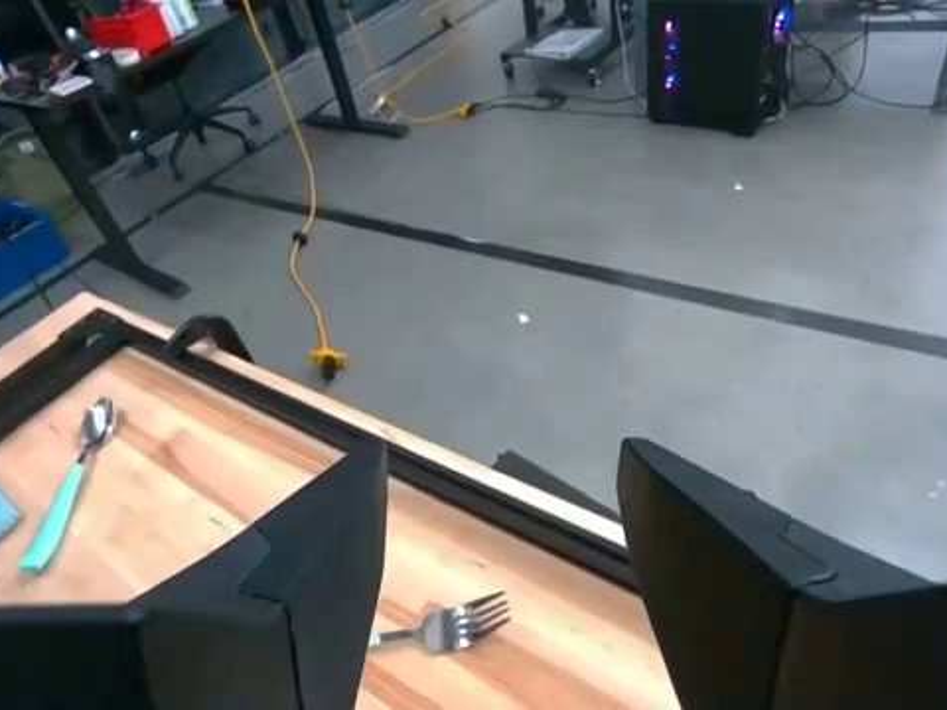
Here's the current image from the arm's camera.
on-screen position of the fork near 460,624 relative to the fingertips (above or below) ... below
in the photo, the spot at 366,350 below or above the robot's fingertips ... above
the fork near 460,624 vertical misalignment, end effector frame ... 26 centimetres down
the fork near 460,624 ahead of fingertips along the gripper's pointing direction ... 24 centimetres
